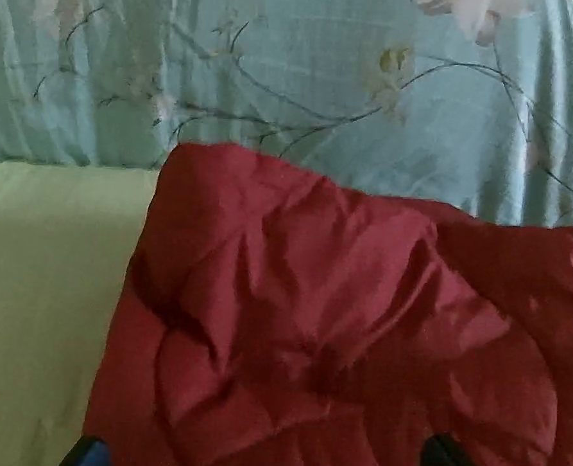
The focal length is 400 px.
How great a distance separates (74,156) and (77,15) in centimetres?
12.3

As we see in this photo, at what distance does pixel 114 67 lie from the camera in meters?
0.25

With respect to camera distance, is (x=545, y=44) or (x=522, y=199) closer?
(x=545, y=44)

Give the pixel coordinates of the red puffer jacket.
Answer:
[356, 388]

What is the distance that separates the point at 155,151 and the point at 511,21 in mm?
284

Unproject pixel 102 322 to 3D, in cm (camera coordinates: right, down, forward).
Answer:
(-10.2, 4.7, 20.0)

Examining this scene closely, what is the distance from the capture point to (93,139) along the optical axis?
0.29 m

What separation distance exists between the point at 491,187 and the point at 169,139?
0.855ft

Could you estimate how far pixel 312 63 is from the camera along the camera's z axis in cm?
25.1

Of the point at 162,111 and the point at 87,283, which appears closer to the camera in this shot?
the point at 87,283

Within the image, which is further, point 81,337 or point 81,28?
point 81,28

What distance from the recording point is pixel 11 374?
0.536 feet

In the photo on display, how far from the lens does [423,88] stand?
25.7cm

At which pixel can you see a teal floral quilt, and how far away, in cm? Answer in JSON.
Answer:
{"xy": [196, 28], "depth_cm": 23.5}

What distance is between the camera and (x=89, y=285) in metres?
0.21

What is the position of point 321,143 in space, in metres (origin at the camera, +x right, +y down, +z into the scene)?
(0.025, -0.066, 0.286)

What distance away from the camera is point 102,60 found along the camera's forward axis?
246 millimetres

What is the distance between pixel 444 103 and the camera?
0.26 meters

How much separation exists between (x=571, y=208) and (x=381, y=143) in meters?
0.20
